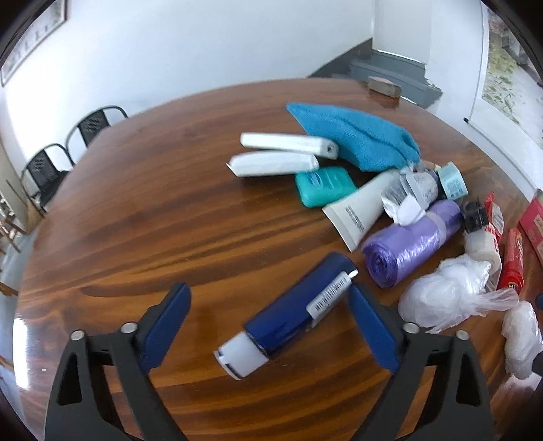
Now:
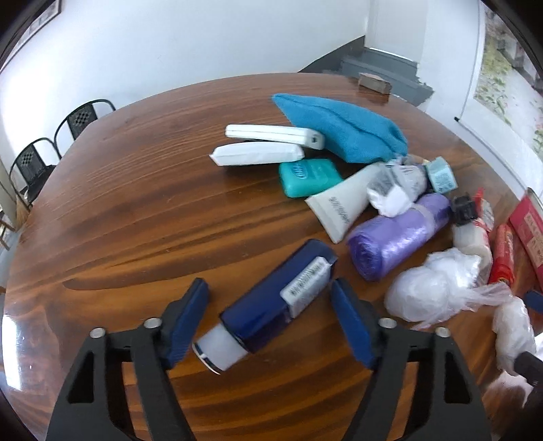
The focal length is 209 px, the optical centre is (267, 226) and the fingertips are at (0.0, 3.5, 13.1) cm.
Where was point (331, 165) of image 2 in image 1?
[345, 174]
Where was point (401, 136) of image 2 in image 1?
[413, 144]
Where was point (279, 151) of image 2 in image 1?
[296, 161]
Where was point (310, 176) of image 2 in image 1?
[326, 185]
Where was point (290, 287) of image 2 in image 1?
[316, 302]
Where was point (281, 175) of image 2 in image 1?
[298, 185]
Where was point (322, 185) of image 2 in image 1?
[337, 194]
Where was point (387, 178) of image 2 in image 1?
[401, 187]
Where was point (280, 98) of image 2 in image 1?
[295, 109]
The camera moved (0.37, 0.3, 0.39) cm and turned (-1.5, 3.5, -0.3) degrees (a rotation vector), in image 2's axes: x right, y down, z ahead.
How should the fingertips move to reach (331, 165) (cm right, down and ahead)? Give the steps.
In image 1: (345, 174)
Lens distortion: small
Corrected for the turn = (345, 174) rotated by (1.5, -3.5, 0.3) degrees = (332, 170)
Disparity in y = 170 - 165 = 5 px, too small to triangulate
Depth ~ 18.0 cm
Right of the camera ~ 5.8 cm
Down from the camera ~ -5.6 cm
Offset = (right, down, depth) - fingertips = (5.8, -5.6, 18.0) - (0.0, 3.5, 13.1) = (5.8, -9.1, 4.9) cm
If I closed now, would that point be between the fingertips? no
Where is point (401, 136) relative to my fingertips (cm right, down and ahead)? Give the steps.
In image 1: (413, 144)
Lens distortion: too large to triangulate
Depth ~ 16.3 cm
Right of the camera ~ 13.3 cm
Down from the camera ~ -9.0 cm
Offset = (right, down, depth) - fingertips = (13.3, -9.0, 16.3) - (0.0, 3.5, 13.1) = (13.3, -12.5, 3.2) cm
If I closed now, would that point be between the fingertips? no
